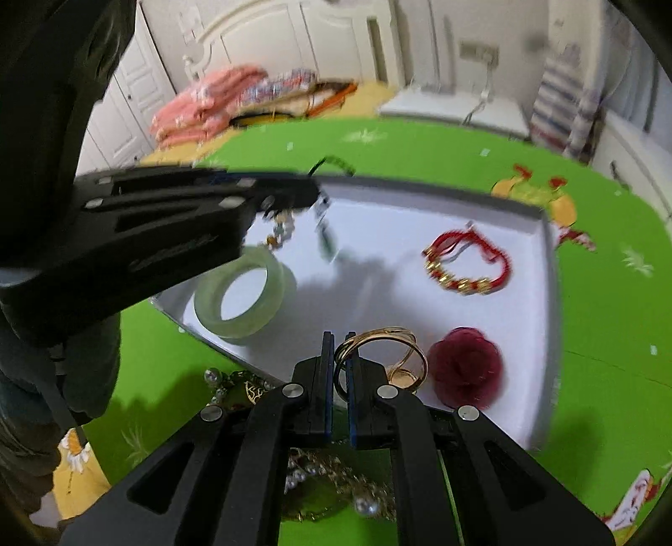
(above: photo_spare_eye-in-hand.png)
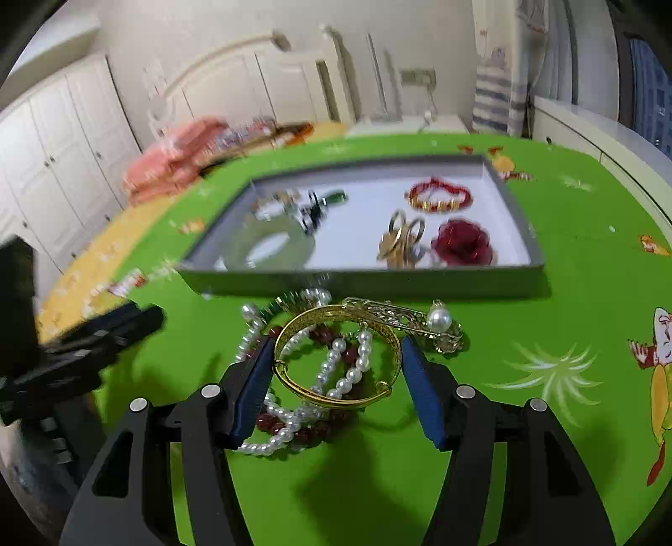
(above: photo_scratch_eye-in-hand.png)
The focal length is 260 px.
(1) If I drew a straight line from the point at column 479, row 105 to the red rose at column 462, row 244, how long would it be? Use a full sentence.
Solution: The actual distance between the point at column 479, row 105 and the red rose at column 462, row 244 is close to 961 millimetres.
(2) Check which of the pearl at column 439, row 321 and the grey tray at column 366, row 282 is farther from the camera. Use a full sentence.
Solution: Depth comparison of the pearl at column 439, row 321 and the grey tray at column 366, row 282: the farther is the grey tray.
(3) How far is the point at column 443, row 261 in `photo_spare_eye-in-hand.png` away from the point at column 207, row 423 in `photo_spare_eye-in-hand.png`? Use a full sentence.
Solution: In the real scene, the point at column 443, row 261 in `photo_spare_eye-in-hand.png` and the point at column 207, row 423 in `photo_spare_eye-in-hand.png` are separated by 173 millimetres, point to point.
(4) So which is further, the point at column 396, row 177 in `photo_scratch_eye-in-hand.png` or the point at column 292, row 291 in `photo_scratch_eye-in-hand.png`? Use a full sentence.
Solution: Between the point at column 396, row 177 in `photo_scratch_eye-in-hand.png` and the point at column 292, row 291 in `photo_scratch_eye-in-hand.png`, the greater distance from the camera belongs to the point at column 396, row 177 in `photo_scratch_eye-in-hand.png`.
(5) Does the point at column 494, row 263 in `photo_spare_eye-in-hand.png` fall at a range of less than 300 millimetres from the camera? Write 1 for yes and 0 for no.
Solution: 1
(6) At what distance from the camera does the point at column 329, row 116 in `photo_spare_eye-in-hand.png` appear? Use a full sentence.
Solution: The image puts the point at column 329, row 116 in `photo_spare_eye-in-hand.png` at a depth of 841 millimetres.
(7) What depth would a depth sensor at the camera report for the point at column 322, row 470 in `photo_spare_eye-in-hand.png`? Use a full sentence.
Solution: The distance from the camera to the point at column 322, row 470 in `photo_spare_eye-in-hand.png` is 109 millimetres.
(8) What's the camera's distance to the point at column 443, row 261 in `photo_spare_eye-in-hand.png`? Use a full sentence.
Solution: The camera is separated from the point at column 443, row 261 in `photo_spare_eye-in-hand.png` by 178 millimetres.
